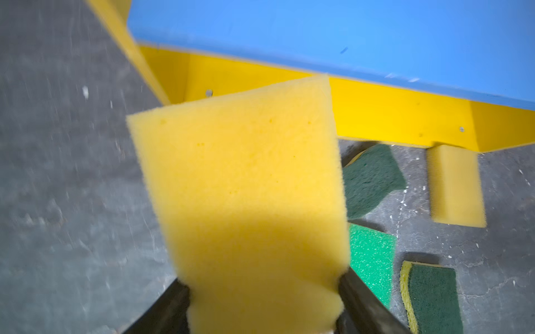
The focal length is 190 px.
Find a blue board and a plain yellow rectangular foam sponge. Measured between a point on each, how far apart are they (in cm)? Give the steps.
Blue board: pixel (454, 48), depth ≈ 16.7 cm
Plain yellow rectangular foam sponge: pixel (238, 156), depth ≈ 6.0 cm
Gap in the image plane ≈ 19.9 cm
Depth gap = 16.7 − 6.0 = 10.7 cm
Distance = √(gap in the image plane² + depth gap²) = √(19.9² + 10.7²) = 22.6 cm
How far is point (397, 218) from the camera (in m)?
0.284
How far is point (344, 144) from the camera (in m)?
0.292
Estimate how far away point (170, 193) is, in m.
0.060
